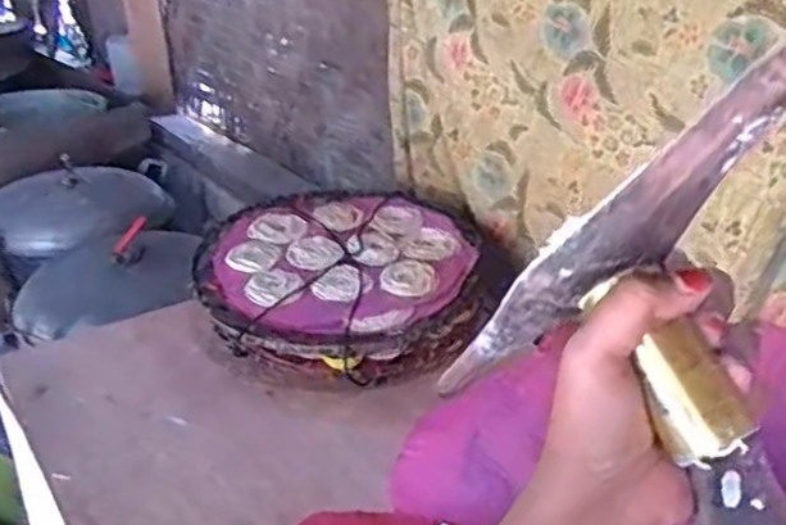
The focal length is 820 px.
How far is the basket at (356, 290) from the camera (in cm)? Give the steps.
Edge pixels: (193, 288), (486, 288)
Physical size ≈ 43.1 cm
Size in pixels = 486 − 193 = 293 px
Distance from the camera = focal length × physical size ÷ size in pixels = 820 × 43.1 ÷ 293 = 120.6 cm
